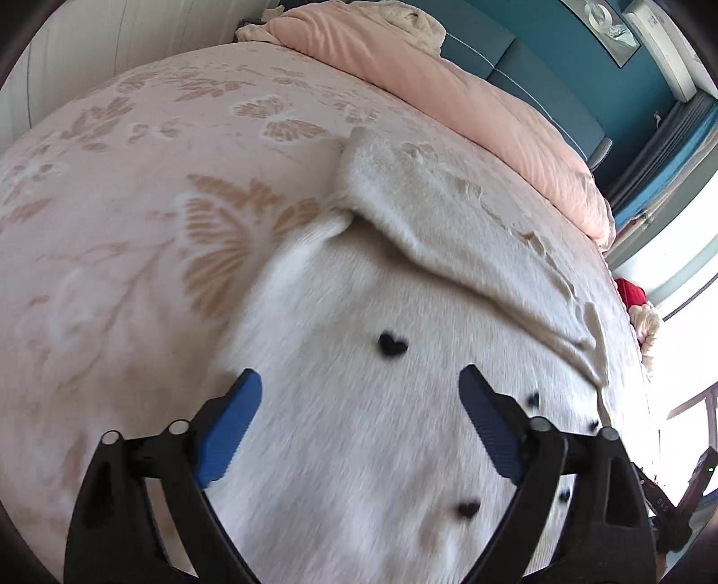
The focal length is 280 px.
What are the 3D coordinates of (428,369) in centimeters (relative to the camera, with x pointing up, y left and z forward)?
(-5.5, -4.9, 18.5)

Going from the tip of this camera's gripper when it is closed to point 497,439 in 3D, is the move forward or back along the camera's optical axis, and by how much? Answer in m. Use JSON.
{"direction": "back", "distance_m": 0.058}

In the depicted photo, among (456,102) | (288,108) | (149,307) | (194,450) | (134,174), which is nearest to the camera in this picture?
(194,450)

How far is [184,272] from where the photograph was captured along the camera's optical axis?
0.14m

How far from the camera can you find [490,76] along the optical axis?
1.05 meters

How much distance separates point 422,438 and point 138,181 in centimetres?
27.5

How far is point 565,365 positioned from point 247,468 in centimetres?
37.0

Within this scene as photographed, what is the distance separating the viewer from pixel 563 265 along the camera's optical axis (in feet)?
1.62

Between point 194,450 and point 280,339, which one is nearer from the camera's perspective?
point 194,450

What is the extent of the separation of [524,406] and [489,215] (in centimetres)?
30.6

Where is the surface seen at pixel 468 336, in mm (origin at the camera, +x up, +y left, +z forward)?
(-38, -94, 221)

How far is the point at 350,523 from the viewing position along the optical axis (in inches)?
4.26

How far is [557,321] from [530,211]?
1.303 ft

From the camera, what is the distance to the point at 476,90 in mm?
584

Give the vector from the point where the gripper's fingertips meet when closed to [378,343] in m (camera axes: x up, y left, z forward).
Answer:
(0.001, -0.013, 0.048)

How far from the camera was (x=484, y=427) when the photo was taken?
0.274 ft

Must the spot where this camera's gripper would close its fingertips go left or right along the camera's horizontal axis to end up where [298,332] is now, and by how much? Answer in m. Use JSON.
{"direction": "left", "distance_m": 0.035}

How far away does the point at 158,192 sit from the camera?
0.505 ft

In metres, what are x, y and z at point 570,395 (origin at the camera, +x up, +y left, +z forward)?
(-0.132, -0.270, 0.256)

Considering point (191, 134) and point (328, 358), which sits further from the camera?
point (191, 134)

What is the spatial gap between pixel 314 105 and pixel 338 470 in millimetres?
430

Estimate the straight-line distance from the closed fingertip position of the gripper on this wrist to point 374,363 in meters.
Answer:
0.04

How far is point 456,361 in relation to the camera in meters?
0.20

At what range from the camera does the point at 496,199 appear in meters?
0.46

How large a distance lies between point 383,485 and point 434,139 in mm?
578

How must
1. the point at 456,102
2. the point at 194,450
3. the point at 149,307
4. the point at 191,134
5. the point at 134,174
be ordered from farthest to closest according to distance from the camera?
the point at 456,102 > the point at 191,134 > the point at 134,174 > the point at 149,307 > the point at 194,450

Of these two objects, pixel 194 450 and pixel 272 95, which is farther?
pixel 272 95
